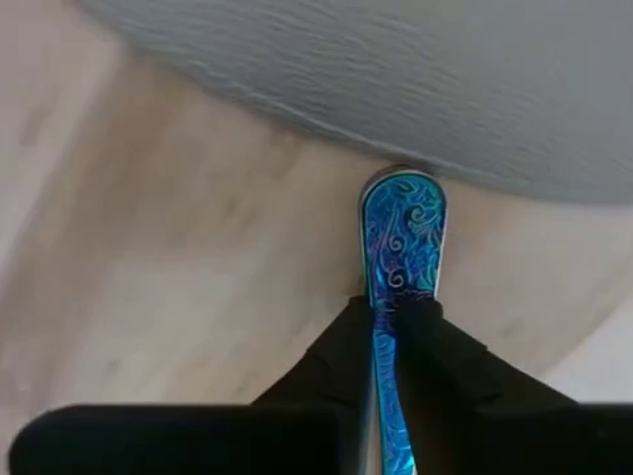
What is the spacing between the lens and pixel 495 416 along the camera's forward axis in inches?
1.97

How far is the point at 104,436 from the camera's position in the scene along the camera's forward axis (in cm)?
3.5

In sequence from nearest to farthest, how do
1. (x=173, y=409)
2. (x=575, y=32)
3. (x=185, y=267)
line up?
(x=173, y=409)
(x=575, y=32)
(x=185, y=267)

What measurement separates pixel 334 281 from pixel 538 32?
66mm

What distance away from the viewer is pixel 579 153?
8.8 cm

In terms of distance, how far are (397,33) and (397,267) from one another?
0.158 feet

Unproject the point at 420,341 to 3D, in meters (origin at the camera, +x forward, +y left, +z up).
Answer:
(0.078, -0.019, -0.019)

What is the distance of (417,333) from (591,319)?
5.7cm

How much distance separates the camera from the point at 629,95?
8.3 centimetres

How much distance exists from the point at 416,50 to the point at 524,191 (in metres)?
0.039

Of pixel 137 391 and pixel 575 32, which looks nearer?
pixel 575 32

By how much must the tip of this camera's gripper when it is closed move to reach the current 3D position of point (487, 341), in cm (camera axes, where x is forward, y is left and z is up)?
(0.0, -2.8, -0.8)

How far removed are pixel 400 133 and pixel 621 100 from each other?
0.046m

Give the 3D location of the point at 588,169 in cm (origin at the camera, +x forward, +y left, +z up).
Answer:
(8.9, -5.9, 1.5)

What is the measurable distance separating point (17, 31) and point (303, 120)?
0.054 m

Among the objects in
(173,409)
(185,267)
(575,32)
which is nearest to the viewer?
(173,409)

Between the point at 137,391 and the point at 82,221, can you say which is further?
the point at 137,391

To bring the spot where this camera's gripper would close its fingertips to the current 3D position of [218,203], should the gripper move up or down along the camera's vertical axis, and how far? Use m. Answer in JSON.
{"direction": "up", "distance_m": 0.027}

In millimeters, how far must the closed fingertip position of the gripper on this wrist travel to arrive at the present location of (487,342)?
30

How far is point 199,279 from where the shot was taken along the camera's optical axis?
101 millimetres

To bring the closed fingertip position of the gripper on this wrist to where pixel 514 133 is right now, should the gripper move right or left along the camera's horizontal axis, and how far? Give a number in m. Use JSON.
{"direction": "right", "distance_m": 0.025}

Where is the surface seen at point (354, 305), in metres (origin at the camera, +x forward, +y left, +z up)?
(0.097, -0.009, -0.015)

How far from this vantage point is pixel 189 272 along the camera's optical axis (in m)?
0.100

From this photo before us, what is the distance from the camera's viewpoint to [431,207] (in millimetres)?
93

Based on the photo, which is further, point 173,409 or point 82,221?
point 82,221

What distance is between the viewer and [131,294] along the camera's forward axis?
10.3 centimetres

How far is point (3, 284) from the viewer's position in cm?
10.2
